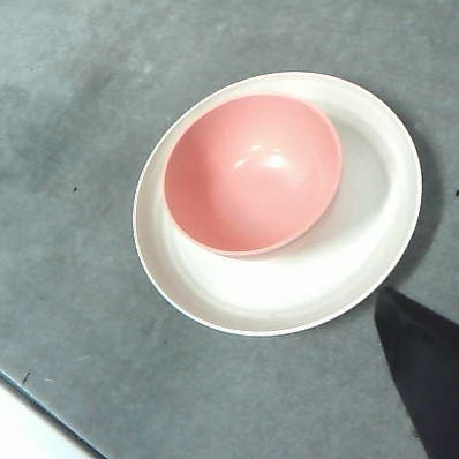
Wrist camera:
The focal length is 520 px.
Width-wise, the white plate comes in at 20.1 cm.
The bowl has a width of 11.8 cm.
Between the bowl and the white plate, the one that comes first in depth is the white plate.
